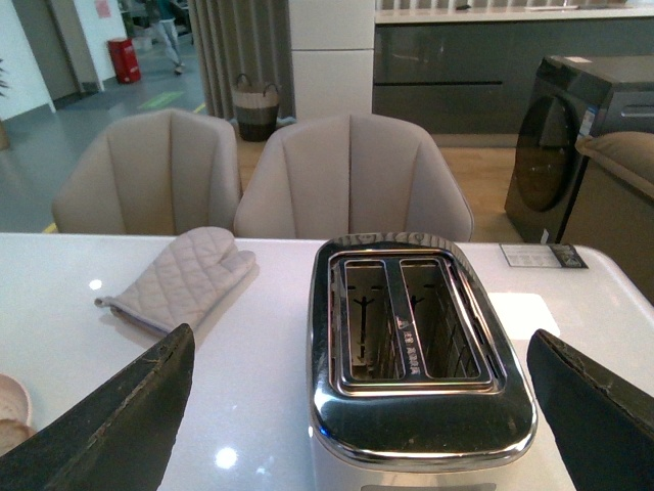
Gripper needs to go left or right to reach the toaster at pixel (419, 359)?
Hmm, right.
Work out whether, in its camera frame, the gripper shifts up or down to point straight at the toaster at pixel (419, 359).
Direction: down.
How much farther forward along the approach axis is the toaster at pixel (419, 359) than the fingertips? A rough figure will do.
14 centimeters forward.
